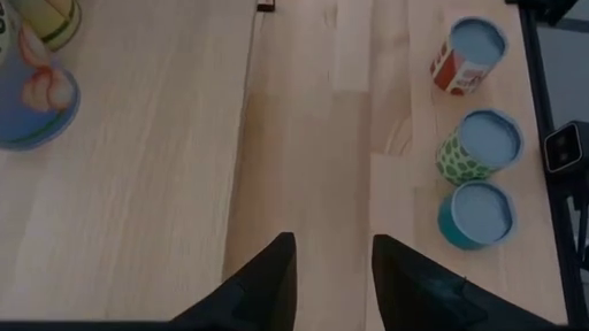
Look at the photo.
The span of the small grey-topped metal can seen at (481, 149) from edge to edge is 6.0 cm.
